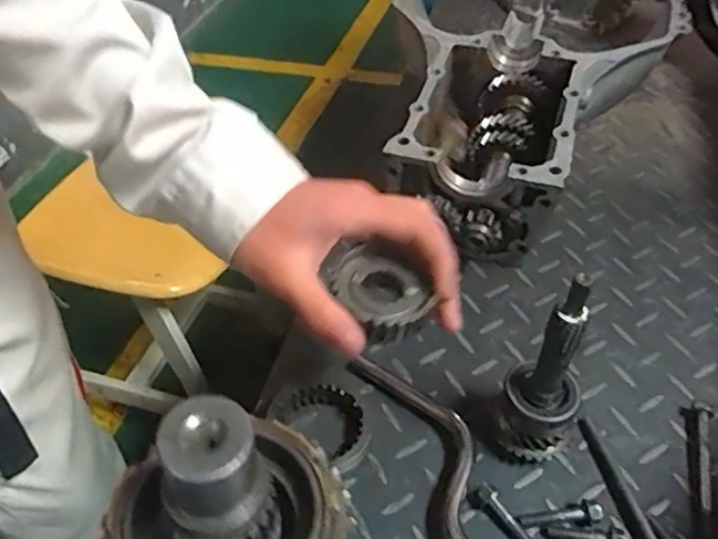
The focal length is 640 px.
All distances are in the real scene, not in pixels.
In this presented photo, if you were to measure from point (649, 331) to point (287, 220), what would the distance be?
0.308m

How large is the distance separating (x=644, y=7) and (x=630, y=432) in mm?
734

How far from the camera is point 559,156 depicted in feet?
1.564

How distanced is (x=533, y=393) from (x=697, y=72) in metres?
0.576

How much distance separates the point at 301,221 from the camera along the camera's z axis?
1.121ft

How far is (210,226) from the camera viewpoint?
0.347 meters

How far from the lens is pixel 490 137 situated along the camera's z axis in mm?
547

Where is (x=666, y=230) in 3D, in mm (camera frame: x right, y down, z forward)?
(273, -34, 579)

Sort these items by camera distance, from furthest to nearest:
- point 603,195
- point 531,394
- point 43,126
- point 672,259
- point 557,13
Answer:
point 557,13 → point 603,195 → point 672,259 → point 531,394 → point 43,126

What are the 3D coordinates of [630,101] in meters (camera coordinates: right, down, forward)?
(0.308, -0.192, 0.744)

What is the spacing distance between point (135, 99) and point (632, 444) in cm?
37.5

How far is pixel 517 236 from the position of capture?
51.0 cm

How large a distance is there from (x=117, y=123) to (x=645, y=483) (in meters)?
0.383

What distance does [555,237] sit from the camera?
22.40 inches

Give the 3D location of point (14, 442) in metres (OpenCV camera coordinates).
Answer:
(-0.286, 0.144, 0.516)

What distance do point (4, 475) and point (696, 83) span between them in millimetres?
835

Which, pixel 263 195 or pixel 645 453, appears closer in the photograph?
pixel 263 195

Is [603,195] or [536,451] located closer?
[536,451]

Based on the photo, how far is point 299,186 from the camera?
0.352 meters

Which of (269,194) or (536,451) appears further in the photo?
(536,451)

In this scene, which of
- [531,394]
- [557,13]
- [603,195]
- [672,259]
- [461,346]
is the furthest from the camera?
[557,13]

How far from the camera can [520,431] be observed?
40.1 centimetres

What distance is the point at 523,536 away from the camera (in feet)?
1.243
